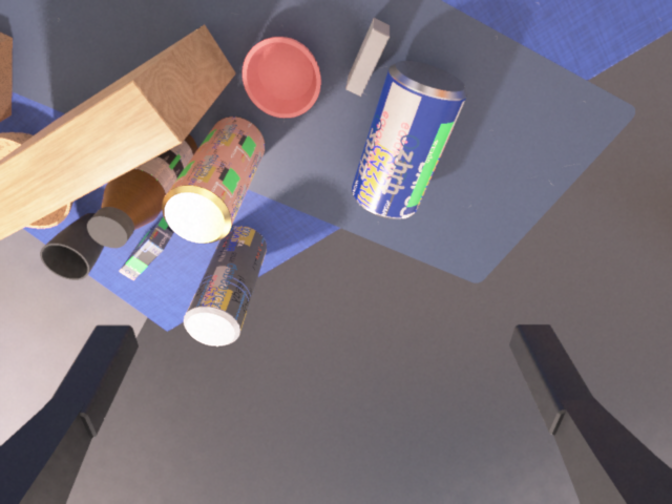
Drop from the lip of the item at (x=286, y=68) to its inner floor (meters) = 0.019
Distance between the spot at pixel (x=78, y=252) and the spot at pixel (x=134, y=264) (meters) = 0.055
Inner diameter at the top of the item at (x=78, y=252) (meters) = 0.047
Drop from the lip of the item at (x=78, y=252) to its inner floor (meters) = 0.059
